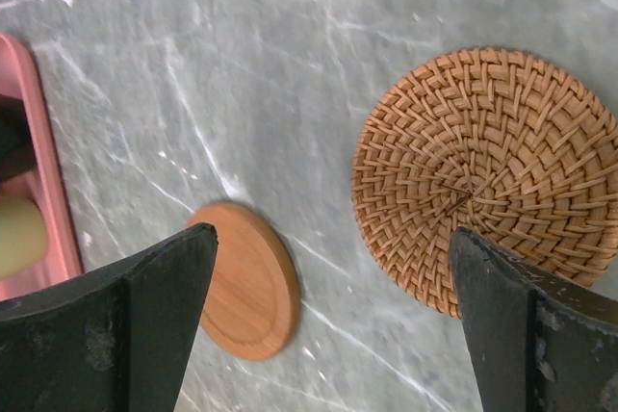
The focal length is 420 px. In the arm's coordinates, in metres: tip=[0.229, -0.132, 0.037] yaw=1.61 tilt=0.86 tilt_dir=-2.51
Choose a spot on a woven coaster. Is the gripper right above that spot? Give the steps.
Woven coaster: at (494, 154)
Spot straight below the gripper: (366, 215)
Error right in the picture ≈ 0.048 m
Error up in the picture ≈ 0.029 m
Picture right, in the arm's axes = (cos(yaw), sin(yaw)) = (cos(1.61), sin(1.61)) = (-0.039, 0.999)
Picture up, in the arm's axes = (-sin(yaw), cos(yaw)) = (-0.999, -0.039)
Move = error right · picture right + error up · picture up = 0.048 · (-0.039, 0.999) + 0.029 · (-0.999, -0.039) = (-0.031, 0.047) m
Goal = tip + move = (0.229, -0.132) + (-0.031, 0.047) = (0.198, -0.085) m
Length of the move = √((-0.031)² + 0.047²) = 0.056 m
Lined up (within 0.02 m)? 0.056 ≥ 0.02, so no
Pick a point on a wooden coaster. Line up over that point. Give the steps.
Wooden coaster: at (250, 315)
Spot straight below the gripper: (366, 215)
Error right in the picture ≈ -0.072 m
Error up in the picture ≈ -0.069 m
Picture right, in the arm's axes = (cos(yaw), sin(yaw)) = (cos(1.61), sin(1.61)) = (-0.039, 0.999)
Picture up, in the arm's axes = (-sin(yaw), cos(yaw)) = (-0.999, -0.039)
Move = error right · picture right + error up · picture up = -0.072 · (-0.039, 0.999) + (-0.069) · (-0.999, -0.039) = (0.072, -0.069) m
Goal = tip + move = (0.229, -0.132) + (0.072, -0.069) = (0.301, -0.201) m
Length of the move = √(0.072² + (-0.069)²) = 0.100 m
Lined up before moving (within 0.02 m)? 0.100 ≥ 0.02, so no
